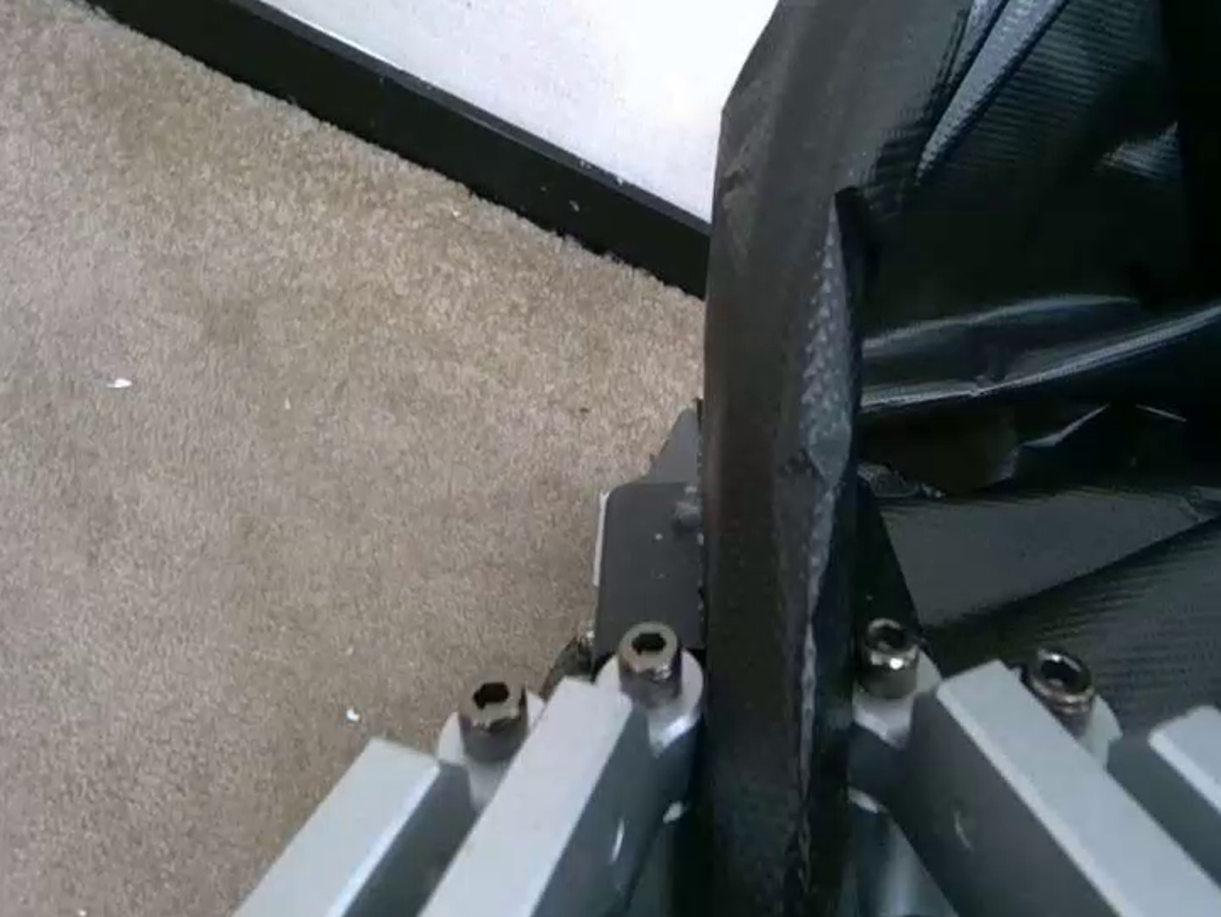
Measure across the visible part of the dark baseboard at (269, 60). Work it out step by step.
Real span ≈ 5.5 cm
Opposite edges: (256, 87), (291, 17)
Span in pixels = √((291 - 256)² + (87 - 17)²) = 78 px
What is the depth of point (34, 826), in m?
0.36
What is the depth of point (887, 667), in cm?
10.0
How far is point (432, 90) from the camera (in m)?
0.56
